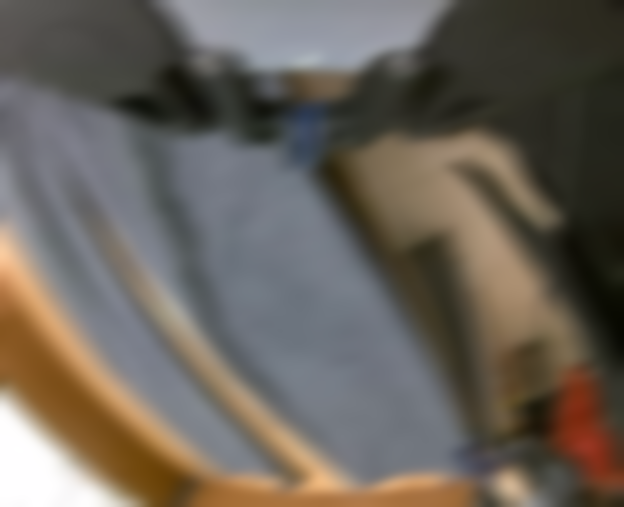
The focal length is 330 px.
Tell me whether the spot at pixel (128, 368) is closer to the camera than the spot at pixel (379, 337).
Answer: no
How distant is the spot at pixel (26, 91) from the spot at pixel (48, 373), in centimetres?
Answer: around 48.5 cm
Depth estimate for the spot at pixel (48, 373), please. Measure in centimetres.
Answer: around 42.2 cm
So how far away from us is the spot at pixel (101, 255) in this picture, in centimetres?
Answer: around 26.4 cm
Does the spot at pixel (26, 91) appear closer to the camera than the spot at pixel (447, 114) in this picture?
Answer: no
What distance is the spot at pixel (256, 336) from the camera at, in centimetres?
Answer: around 27.2 cm
